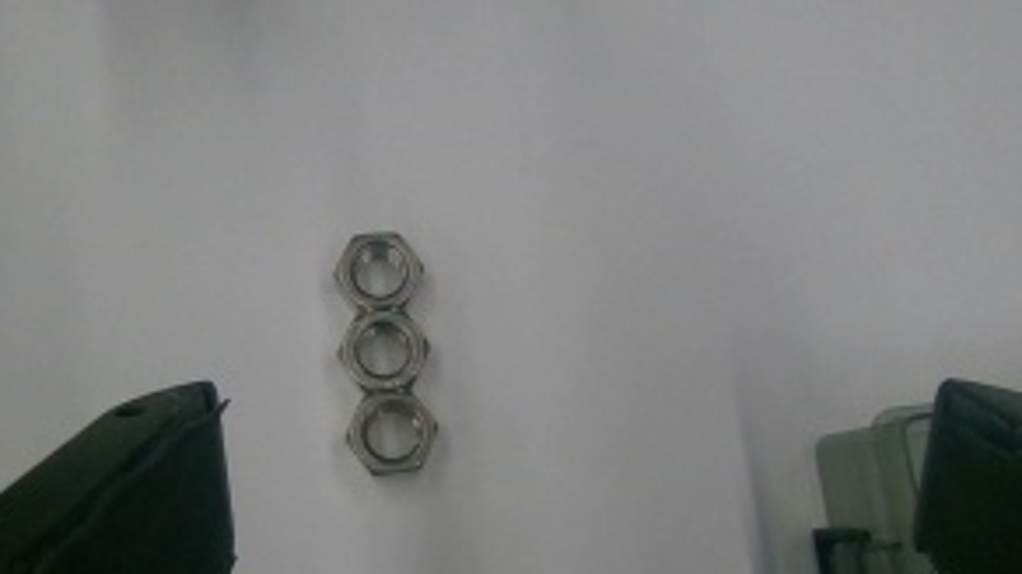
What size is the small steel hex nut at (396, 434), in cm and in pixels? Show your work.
True span: about 2.3 cm
Endpoints: (348, 434), (435, 434)
Span in the image = 435 - 348 = 87 px
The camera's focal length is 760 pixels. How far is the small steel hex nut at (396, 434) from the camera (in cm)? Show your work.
Distance from the camera = focal length * true span / span in the image = 760 * 2.3 / 87 = 20.1 cm
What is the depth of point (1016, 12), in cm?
25.5
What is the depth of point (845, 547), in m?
0.189
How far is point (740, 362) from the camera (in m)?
0.219
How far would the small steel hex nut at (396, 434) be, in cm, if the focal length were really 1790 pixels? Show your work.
Distance from the camera = focal length * true span / span in the image = 1790 * 2.3 / 87 = 47.3 cm
